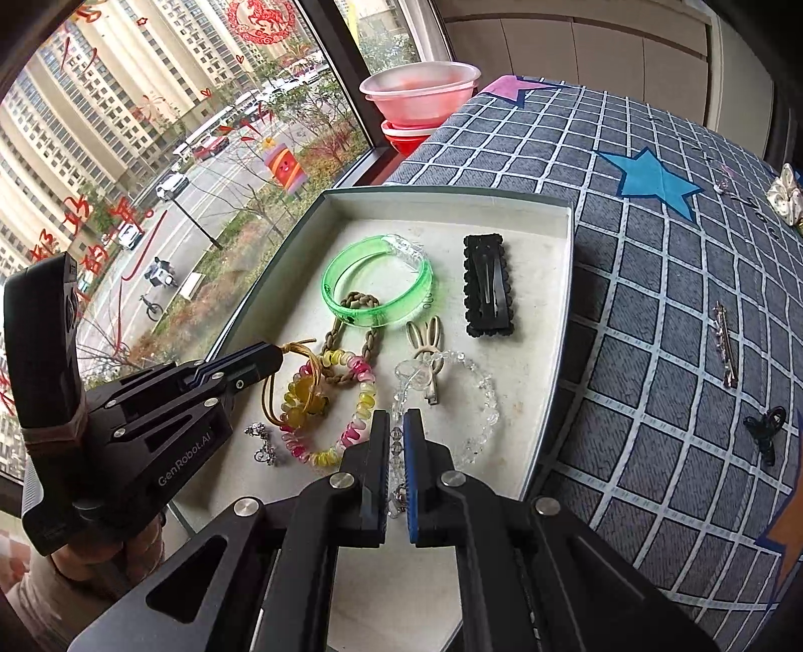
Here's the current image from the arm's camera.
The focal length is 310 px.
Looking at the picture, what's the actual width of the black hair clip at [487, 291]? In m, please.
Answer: I'd say 0.029 m.
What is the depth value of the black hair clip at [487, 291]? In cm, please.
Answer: Roughly 18.0 cm.
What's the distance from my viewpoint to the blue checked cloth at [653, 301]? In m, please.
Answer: I'd estimate 0.147 m.
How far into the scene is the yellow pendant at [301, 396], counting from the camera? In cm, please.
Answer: Looks like 18.2 cm.
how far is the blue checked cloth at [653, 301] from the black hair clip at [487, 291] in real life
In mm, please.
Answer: That's roughly 117 mm.
